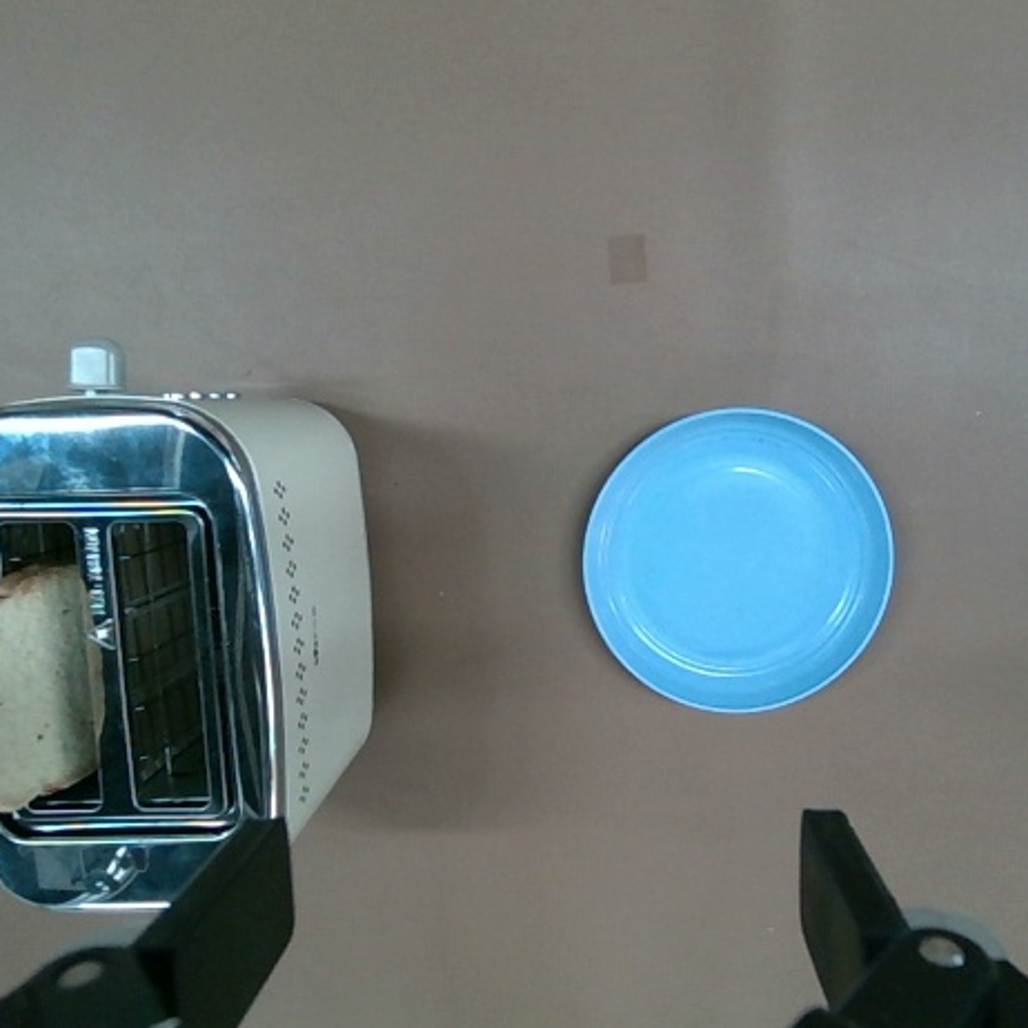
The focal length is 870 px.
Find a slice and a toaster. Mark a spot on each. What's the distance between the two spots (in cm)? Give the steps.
Slice: at (10, 688), depth: about 37.6 cm
Toaster: at (299, 610), depth: about 43.3 cm
Gap in the image plane: about 11.1 cm
Depth gap = 43.3 - 37.6 = 5.7 cm
Distance = sqrt(gap in the image plane^2 + depth gap^2) = sqrt(11.1^2 + 5.7^2) = 12.5 cm
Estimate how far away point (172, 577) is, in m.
0.436
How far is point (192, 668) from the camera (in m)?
0.453
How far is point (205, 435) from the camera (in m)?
0.384
